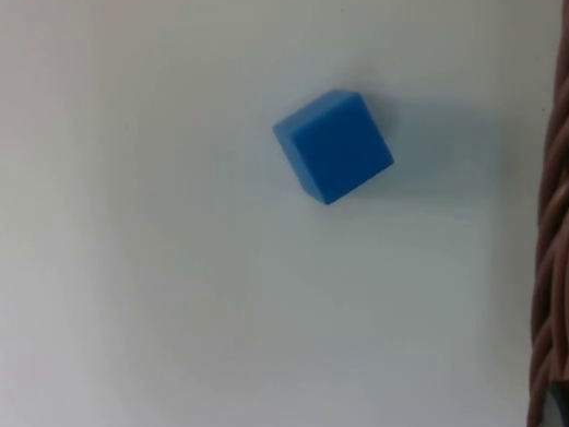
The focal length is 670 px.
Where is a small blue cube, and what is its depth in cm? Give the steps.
Position in the image: (333, 144)
Endpoints: (311, 102), (355, 187)
Size in the image = √((355 - 311)² + (187 - 102)²) = 96 px
Real size ≈ 3.7 cm
Distance from the camera = focal length × real size / size in the image = 670 × 3.7 / 96 = 25.8 cm
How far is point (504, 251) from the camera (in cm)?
30.0
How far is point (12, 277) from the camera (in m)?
0.237
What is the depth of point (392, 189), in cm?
27.7
